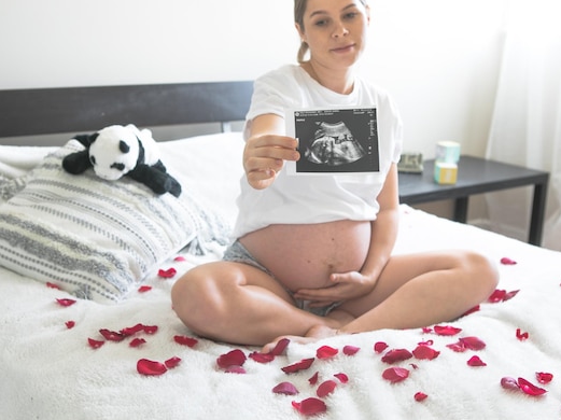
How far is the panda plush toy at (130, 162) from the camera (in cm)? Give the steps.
Edge pixels: (63, 158), (181, 187)
Real span: about 28.5 cm
Apparent span = sqrt((181 - 63)^2 + (187 - 158)^2) = 122 px
Focal length: about 630 px
Distance = focal length * real span / apparent span = 630 * 28.5 / 122 = 147.2 cm
